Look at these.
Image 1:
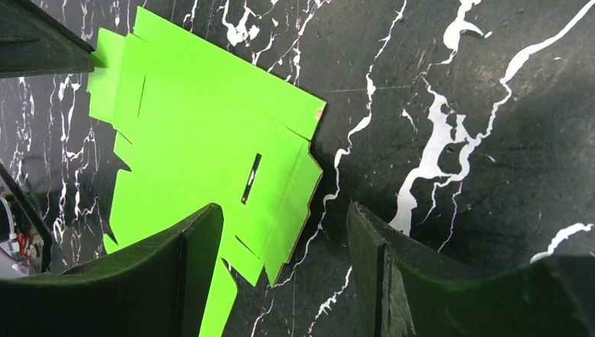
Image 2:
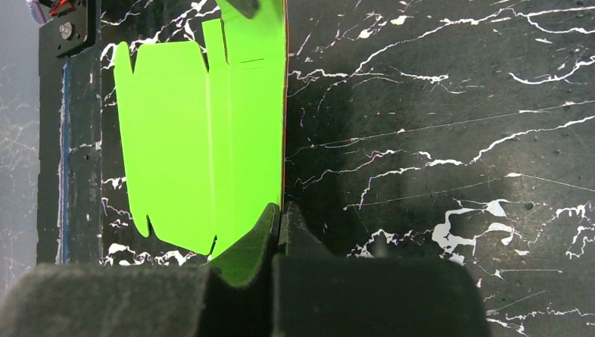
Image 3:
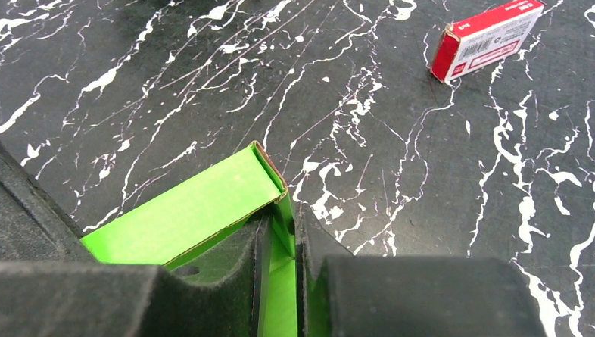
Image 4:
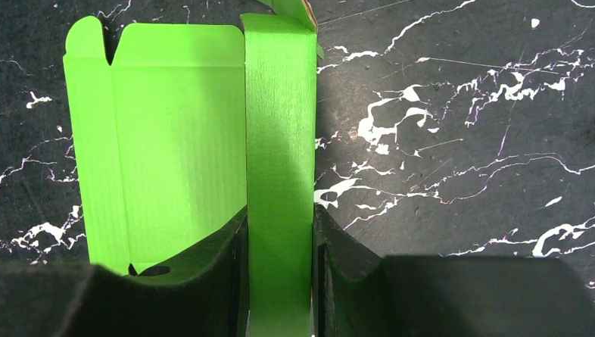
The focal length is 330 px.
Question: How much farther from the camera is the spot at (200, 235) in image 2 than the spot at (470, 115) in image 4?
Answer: 74 mm

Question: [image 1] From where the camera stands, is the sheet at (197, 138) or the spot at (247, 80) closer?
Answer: the spot at (247, 80)

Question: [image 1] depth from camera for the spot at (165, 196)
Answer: 251 mm

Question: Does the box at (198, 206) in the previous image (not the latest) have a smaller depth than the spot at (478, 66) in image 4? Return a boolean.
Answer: true

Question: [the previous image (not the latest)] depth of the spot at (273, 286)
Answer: 161 mm

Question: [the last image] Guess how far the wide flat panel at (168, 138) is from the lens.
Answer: 185 mm

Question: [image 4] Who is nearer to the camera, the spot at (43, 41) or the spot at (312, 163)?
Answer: the spot at (312, 163)

